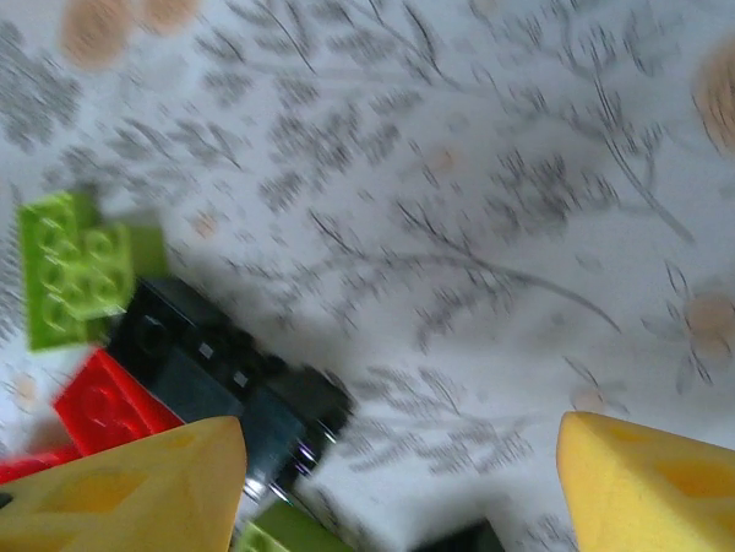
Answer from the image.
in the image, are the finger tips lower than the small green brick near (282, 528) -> No
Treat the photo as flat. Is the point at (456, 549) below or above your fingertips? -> Below
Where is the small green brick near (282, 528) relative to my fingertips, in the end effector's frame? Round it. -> Left: 4 cm; down: 8 cm; forward: 4 cm
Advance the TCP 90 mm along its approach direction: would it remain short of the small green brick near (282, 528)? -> No
